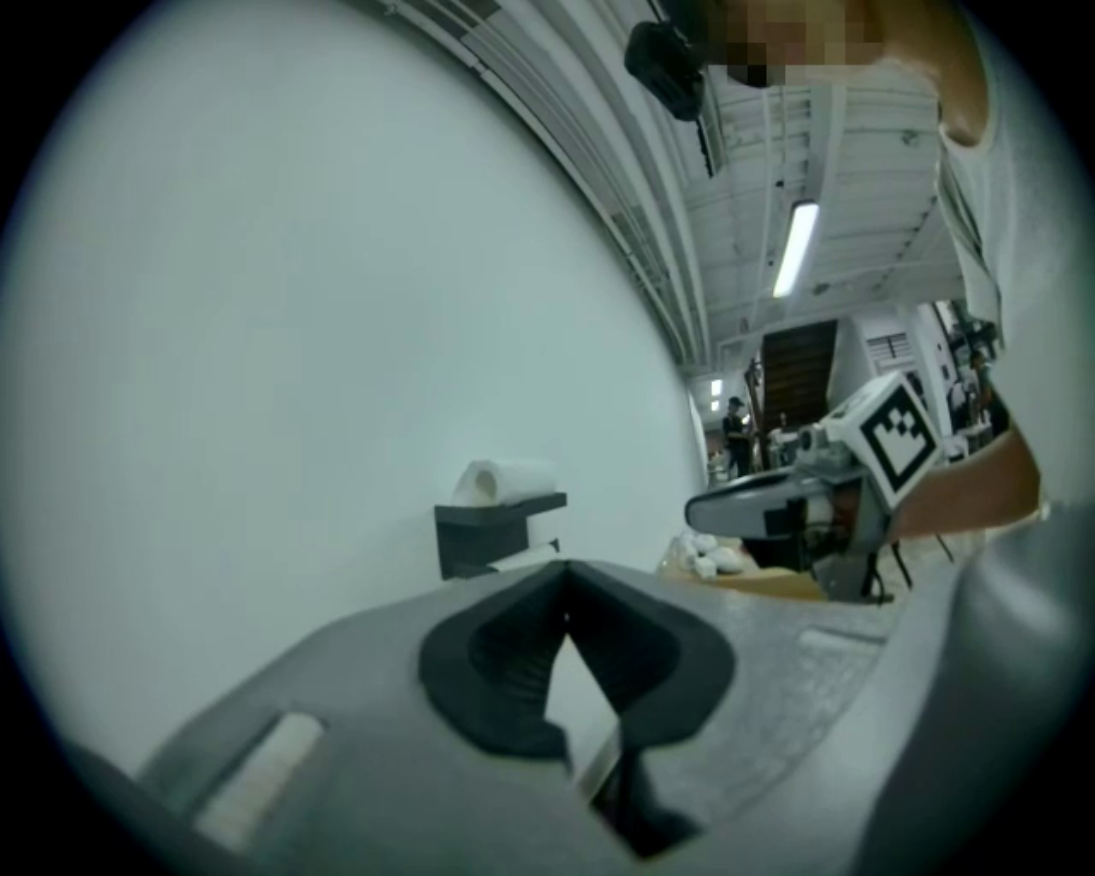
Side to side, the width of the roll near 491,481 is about 4.7 cm.
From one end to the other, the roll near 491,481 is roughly 12.5 cm.
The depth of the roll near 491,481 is 28.7 cm.
